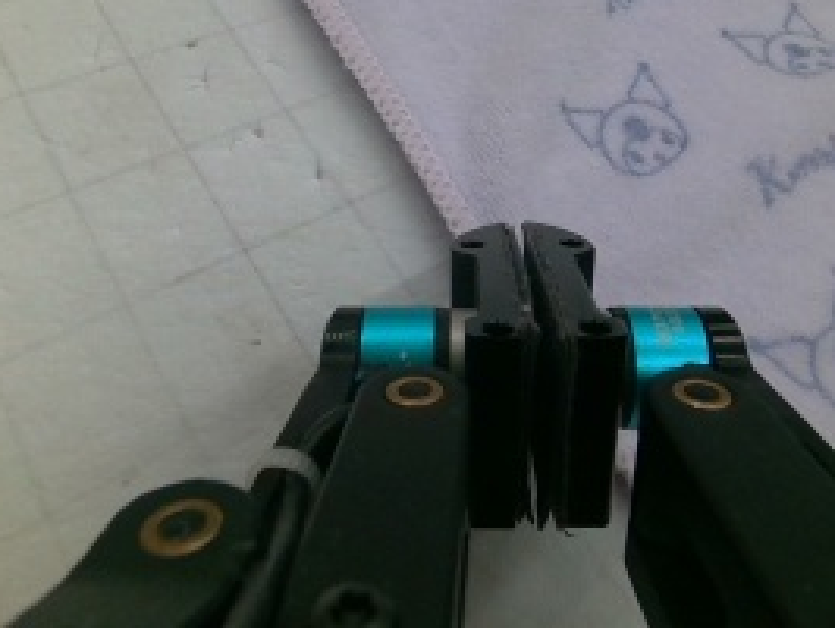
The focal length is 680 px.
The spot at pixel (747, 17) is 0 millimeters above the tabletop.
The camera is 103 millimeters above the tabletop.
